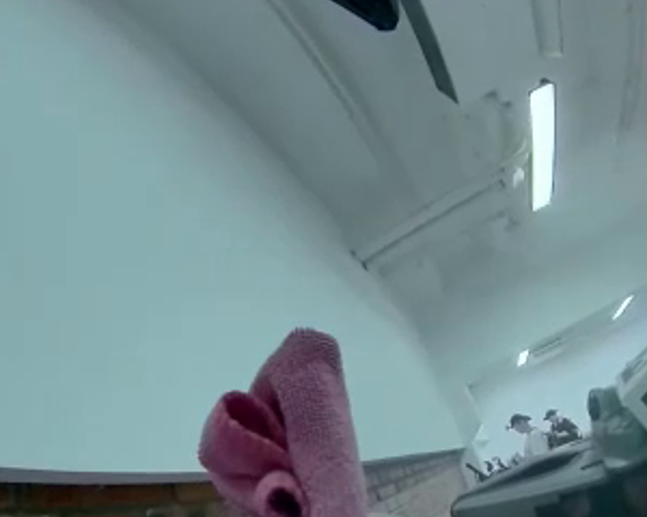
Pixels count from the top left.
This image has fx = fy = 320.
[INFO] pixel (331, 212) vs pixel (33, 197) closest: Pixel (33, 197)
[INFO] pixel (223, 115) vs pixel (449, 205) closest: Pixel (223, 115)
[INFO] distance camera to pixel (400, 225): 2.4 metres
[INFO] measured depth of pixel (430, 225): 2.4 metres
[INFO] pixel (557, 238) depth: 2.5 metres
